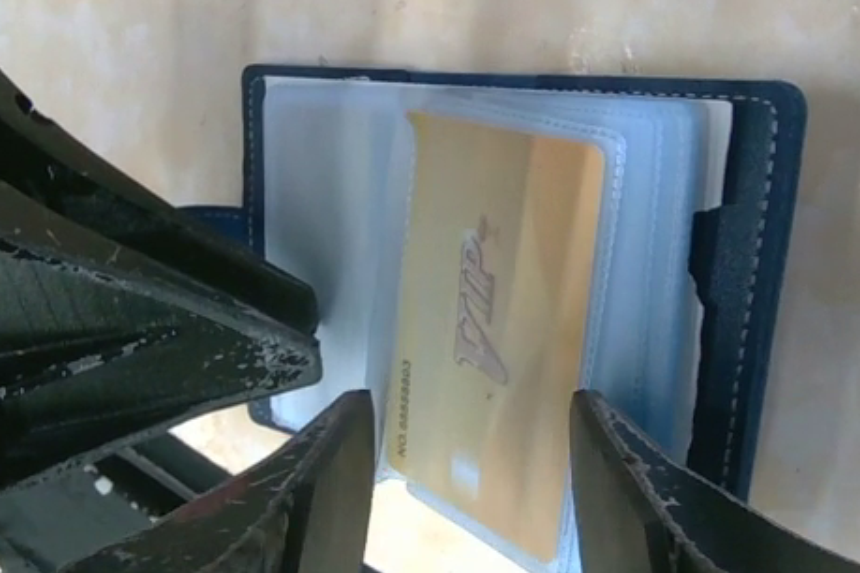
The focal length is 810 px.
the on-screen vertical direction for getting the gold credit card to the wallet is up
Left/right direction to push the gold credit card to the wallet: right.
